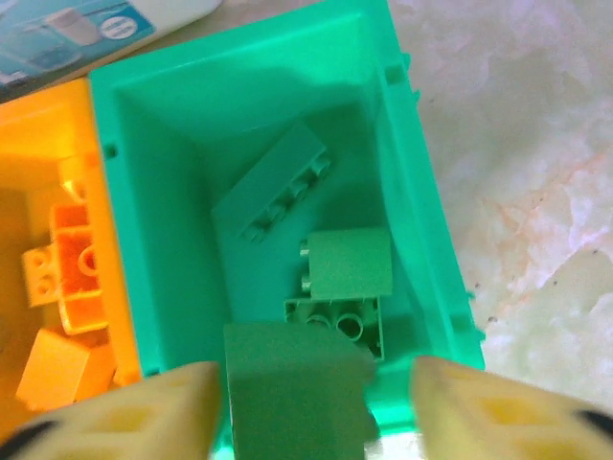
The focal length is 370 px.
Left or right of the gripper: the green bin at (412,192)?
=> Right.
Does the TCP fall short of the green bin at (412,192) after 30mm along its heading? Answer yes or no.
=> Yes.
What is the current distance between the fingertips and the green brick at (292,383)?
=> 0.4in.
